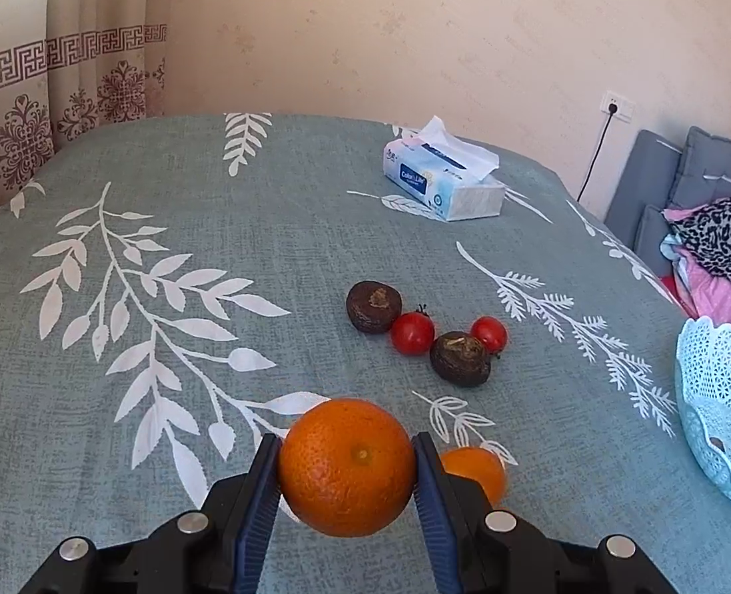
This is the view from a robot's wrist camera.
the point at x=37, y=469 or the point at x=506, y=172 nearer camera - the point at x=37, y=469
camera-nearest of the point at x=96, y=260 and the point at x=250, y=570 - the point at x=250, y=570
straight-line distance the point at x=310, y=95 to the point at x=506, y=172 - 0.716 m
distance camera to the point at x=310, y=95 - 1.066 m
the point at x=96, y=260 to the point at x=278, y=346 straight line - 0.169 m
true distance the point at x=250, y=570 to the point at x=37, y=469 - 0.171 m
